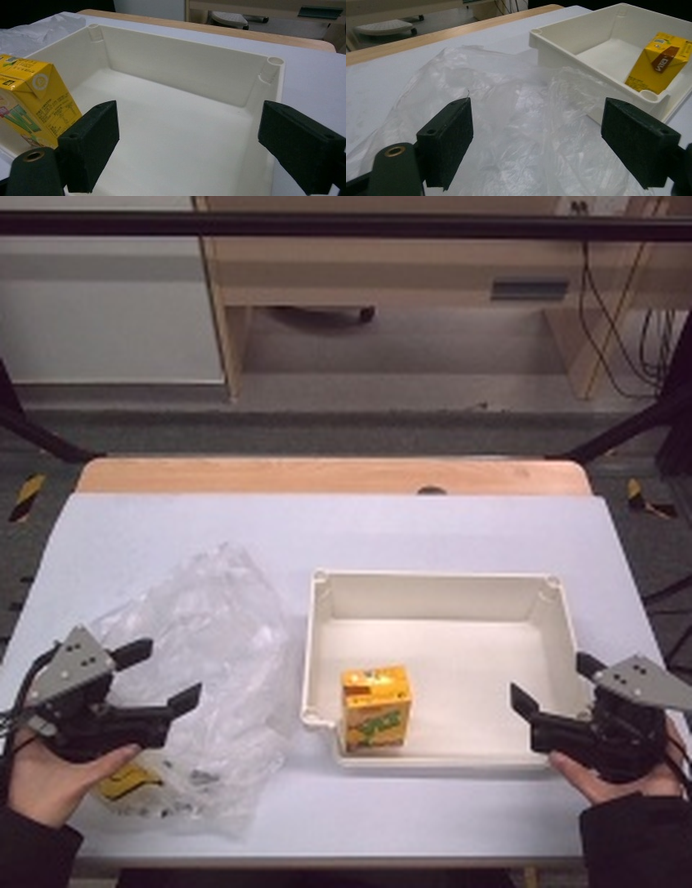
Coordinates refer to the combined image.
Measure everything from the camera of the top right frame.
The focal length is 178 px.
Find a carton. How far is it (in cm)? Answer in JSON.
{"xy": [658, 63], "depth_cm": 18.8}
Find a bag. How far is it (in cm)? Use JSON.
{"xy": [517, 122], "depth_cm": 23.9}
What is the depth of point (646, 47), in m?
0.189
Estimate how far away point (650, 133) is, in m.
0.066
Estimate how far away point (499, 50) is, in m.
0.377
